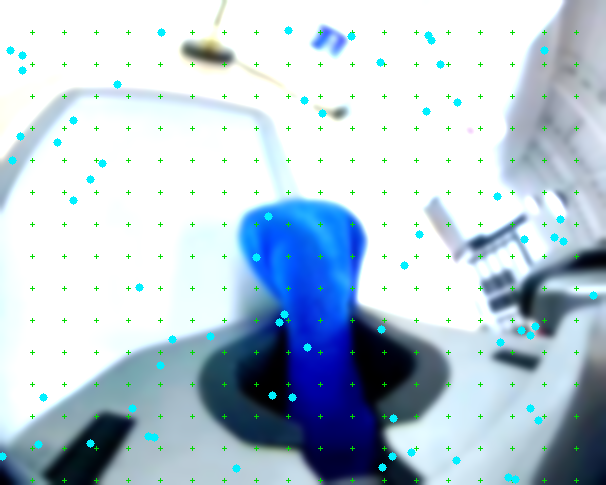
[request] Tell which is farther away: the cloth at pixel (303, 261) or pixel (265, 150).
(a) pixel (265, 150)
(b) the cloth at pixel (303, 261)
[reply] (a) pixel (265, 150)
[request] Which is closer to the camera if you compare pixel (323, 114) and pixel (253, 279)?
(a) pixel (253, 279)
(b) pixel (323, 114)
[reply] (a) pixel (253, 279)
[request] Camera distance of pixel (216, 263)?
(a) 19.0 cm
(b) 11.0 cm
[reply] (b) 11.0 cm
